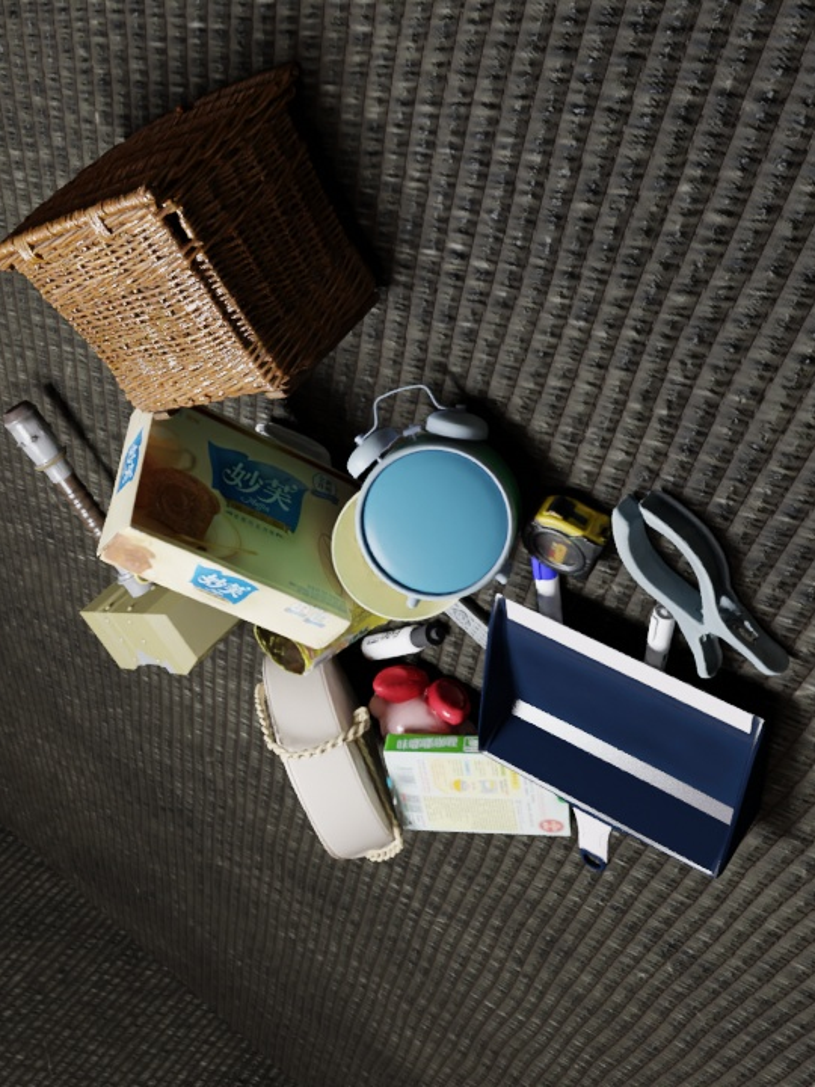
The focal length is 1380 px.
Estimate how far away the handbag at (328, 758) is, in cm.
139.3
